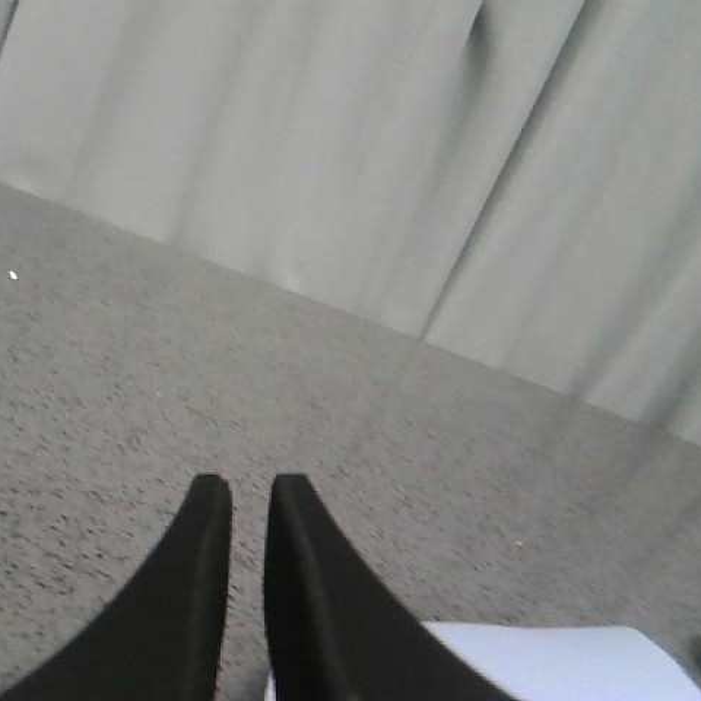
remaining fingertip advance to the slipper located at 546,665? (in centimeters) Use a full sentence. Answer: Only counting the approach direction, the slipper located at 546,665 is forward of the fingertip plane by 7.1 centimeters.
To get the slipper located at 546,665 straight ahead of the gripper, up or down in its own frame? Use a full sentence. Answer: In the tool frame, the vertical direction toward the slipper located at 546,665 is down.
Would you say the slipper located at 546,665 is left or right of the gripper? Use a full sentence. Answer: In this image, the slipper located at 546,665 sits on the gripper's right.
